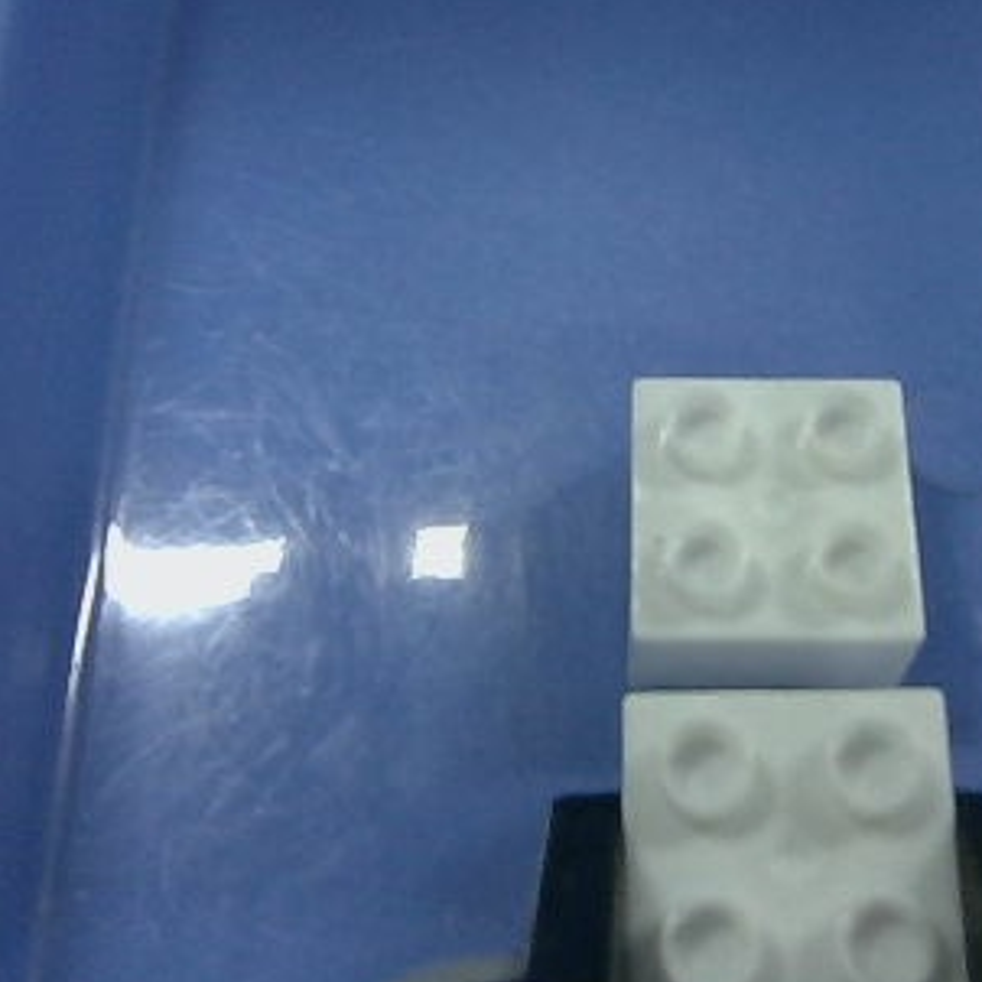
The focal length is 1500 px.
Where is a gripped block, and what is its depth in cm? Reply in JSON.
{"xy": [795, 876], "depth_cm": 14.1}
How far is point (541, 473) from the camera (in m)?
0.192
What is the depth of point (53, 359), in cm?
18.7
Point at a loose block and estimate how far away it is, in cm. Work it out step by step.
Position in the image: (772, 515)
Edges: (632, 531), (915, 531)
Size in pixels = 915 - 632 = 283 px
Physical size ≈ 3.2 cm
Depth = focal length * physical size / size in pixels = 1500 * 3.2 / 283 = 17.0 cm
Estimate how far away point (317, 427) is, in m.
0.194
